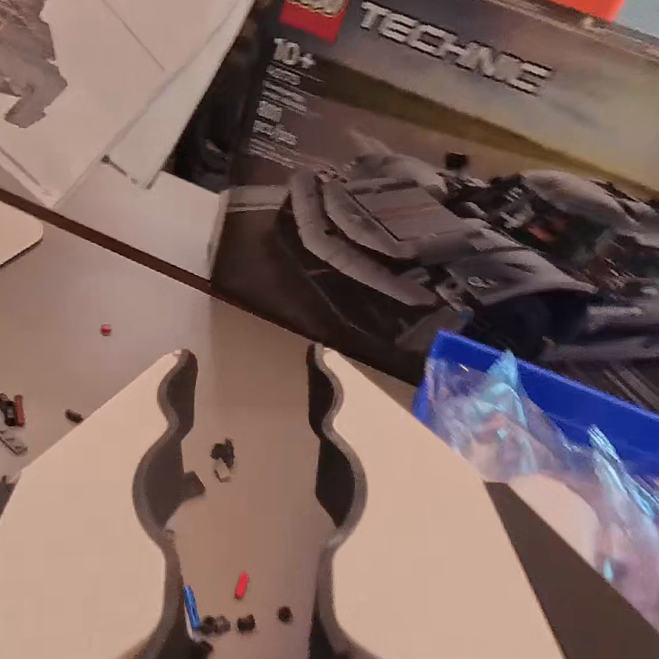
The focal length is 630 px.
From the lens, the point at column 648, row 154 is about 0.41 metres away.
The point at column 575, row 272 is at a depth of 0.46 metres.
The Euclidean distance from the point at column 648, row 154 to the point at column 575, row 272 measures 0.08 metres.
